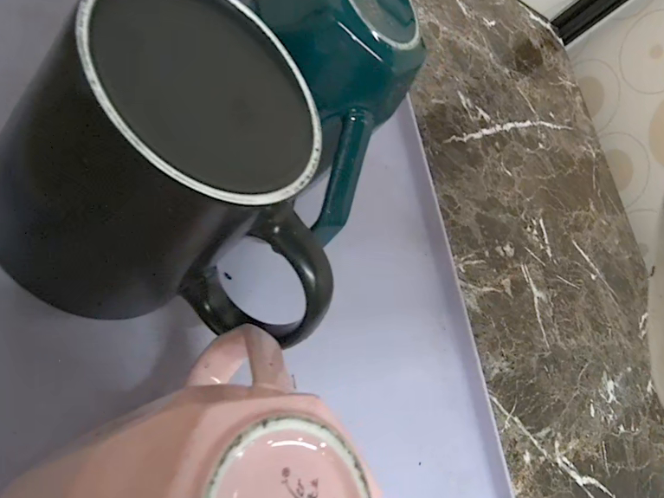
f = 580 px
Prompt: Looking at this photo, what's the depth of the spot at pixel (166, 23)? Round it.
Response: 8 inches

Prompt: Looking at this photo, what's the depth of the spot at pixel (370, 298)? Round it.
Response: 13 inches

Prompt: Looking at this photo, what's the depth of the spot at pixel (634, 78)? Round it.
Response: 29 inches

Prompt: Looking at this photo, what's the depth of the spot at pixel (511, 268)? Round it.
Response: 18 inches

